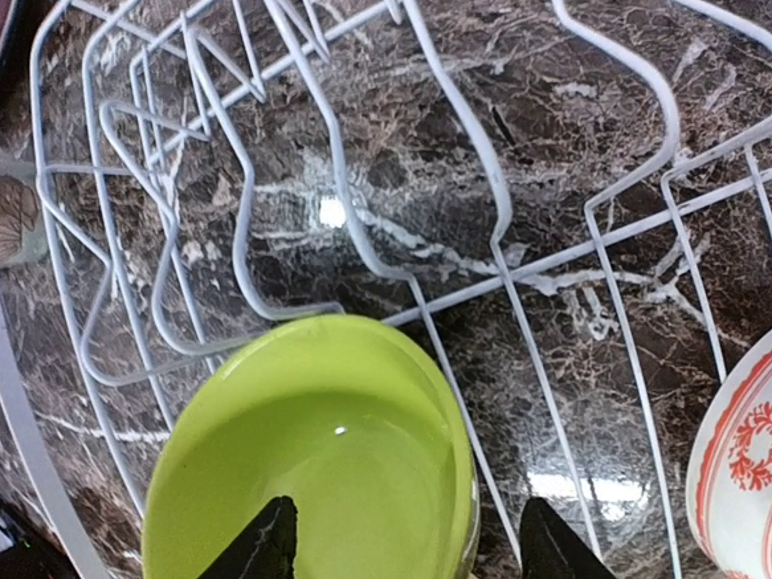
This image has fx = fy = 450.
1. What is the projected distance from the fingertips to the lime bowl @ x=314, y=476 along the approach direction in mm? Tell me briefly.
The lime bowl @ x=314, y=476 is 53 mm ahead.
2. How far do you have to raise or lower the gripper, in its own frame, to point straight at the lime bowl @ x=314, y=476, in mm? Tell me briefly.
It's 46 mm down.
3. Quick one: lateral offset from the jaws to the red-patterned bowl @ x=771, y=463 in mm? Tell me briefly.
Just about 97 mm to the right.
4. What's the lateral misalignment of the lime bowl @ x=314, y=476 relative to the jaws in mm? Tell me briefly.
Best guess: 36 mm to the left.
